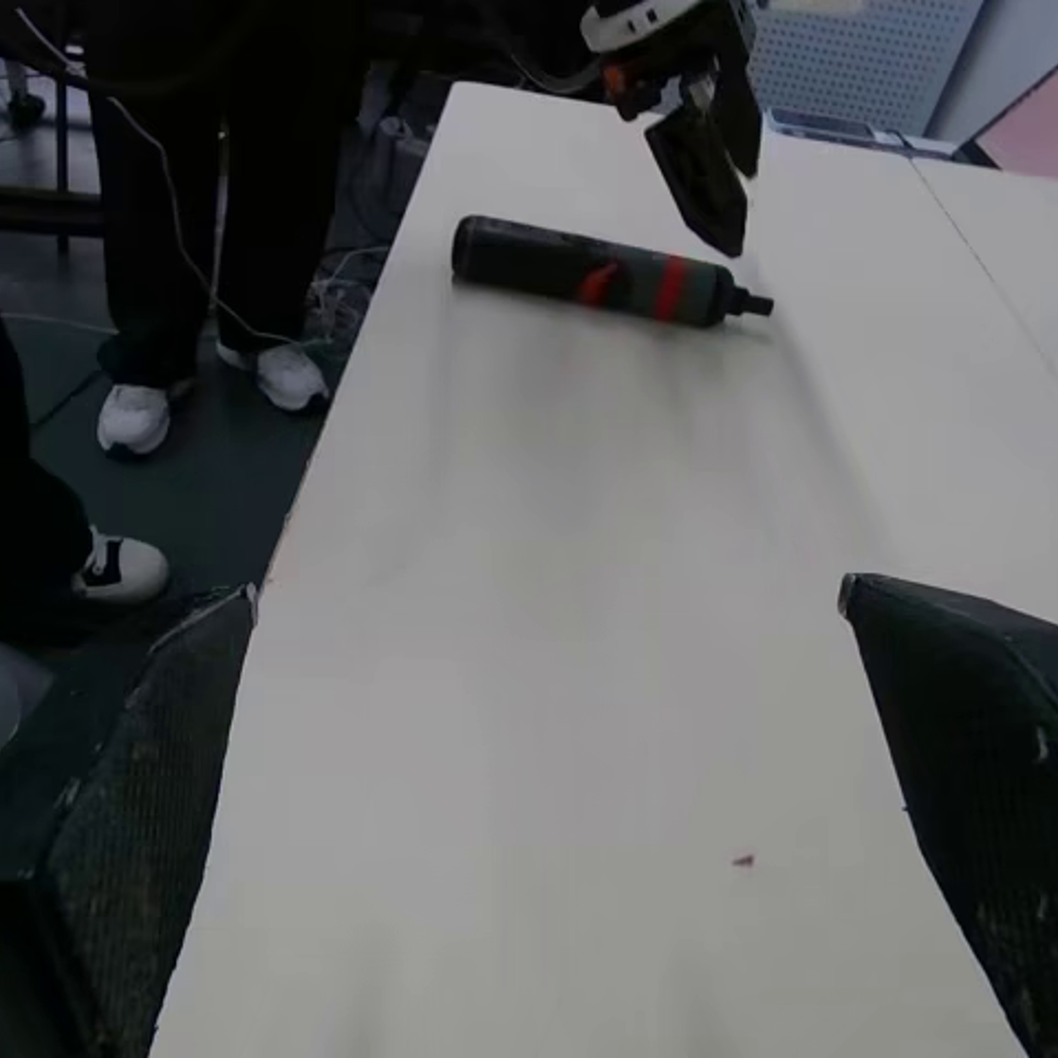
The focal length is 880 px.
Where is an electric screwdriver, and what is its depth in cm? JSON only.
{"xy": [503, 254], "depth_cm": 44.7}
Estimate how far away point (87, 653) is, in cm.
7.7
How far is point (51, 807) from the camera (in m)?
0.060
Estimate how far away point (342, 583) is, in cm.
30.5
